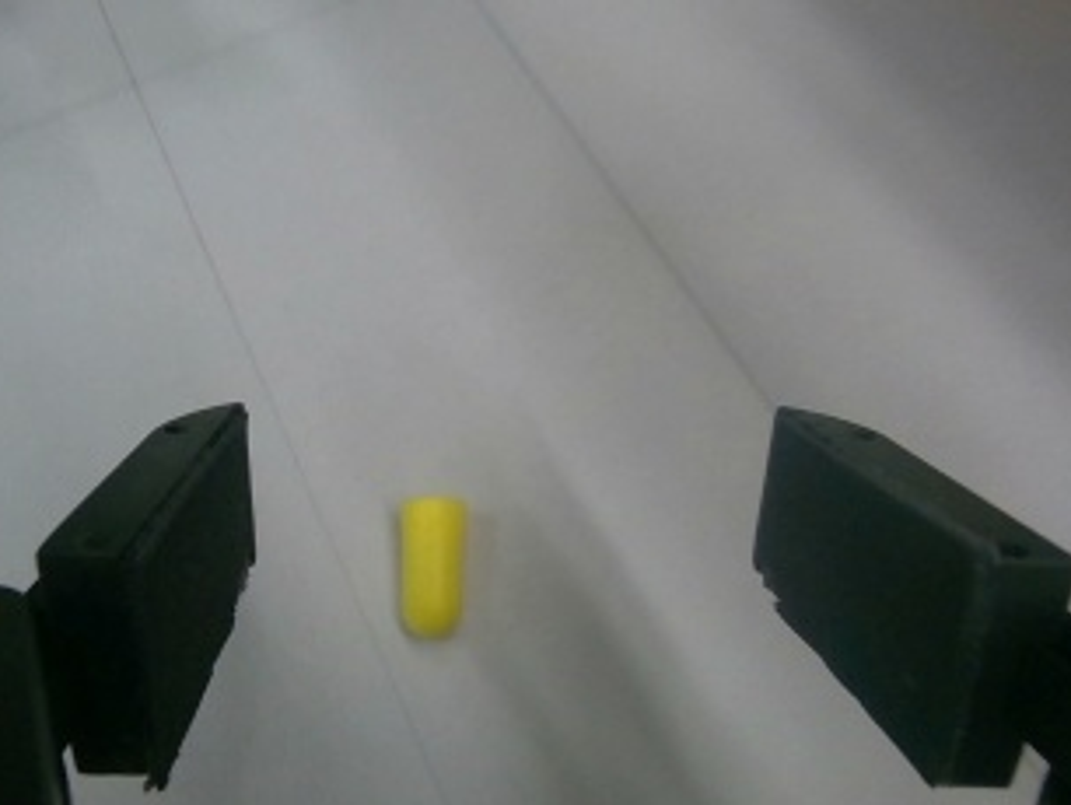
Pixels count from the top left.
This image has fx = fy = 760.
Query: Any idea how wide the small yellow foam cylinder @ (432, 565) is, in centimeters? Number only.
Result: 1
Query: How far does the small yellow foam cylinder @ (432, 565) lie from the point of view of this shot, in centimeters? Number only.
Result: 14
